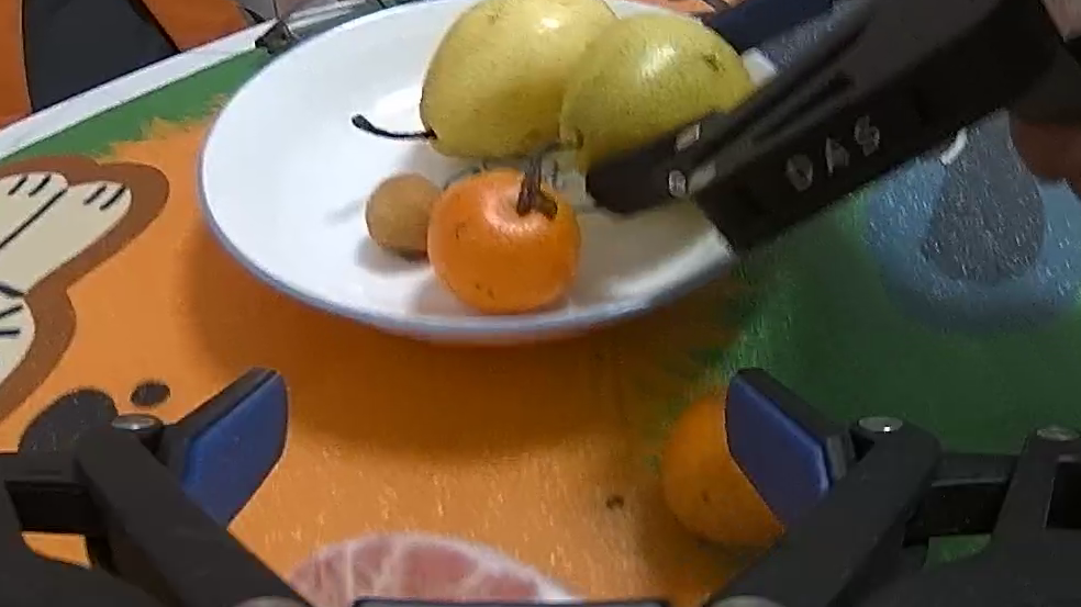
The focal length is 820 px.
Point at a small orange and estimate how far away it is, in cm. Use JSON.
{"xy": [505, 240], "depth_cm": 22.0}
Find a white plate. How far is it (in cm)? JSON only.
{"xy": [289, 213], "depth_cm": 26.4}
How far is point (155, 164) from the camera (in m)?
0.334
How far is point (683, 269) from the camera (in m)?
0.213
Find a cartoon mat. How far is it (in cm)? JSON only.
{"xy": [102, 290], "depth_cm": 26.8}
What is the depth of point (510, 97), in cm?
26.9
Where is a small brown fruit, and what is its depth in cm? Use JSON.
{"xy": [401, 215], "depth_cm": 24.8}
